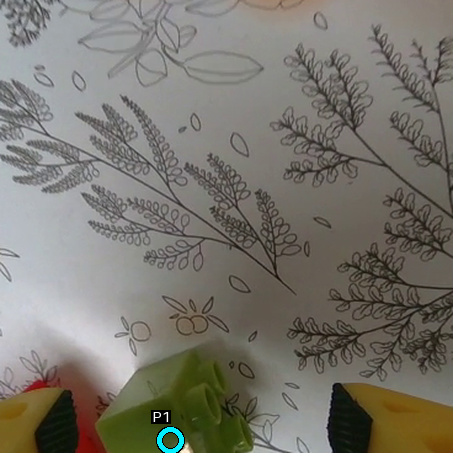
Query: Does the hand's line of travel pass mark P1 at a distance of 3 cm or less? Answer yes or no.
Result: Yes
